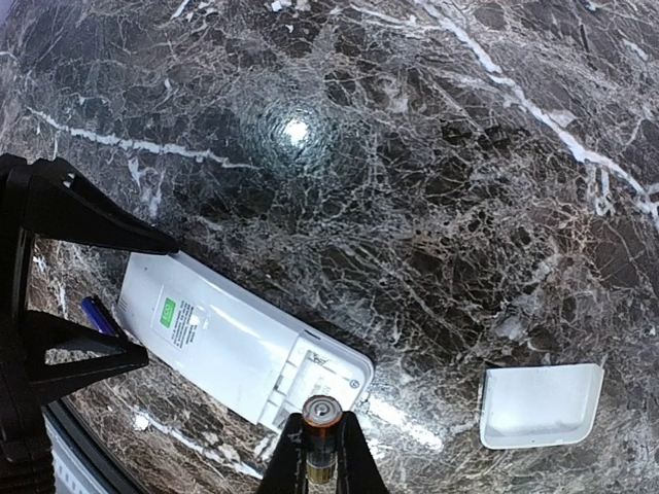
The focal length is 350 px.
| pixel (486,414) to the battery @ (321,437) depth separation | 50 millimeters. |
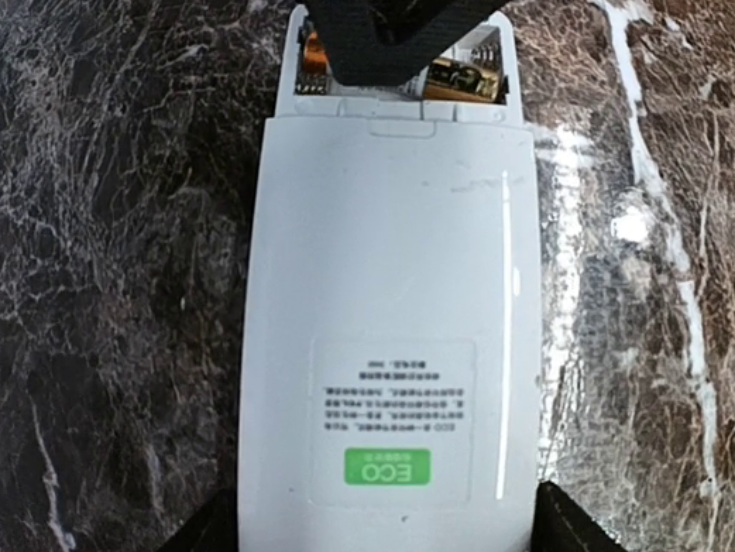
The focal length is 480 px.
| pixel (100,79) to the remote control @ (388,312) depth separation | 26 millimeters. |
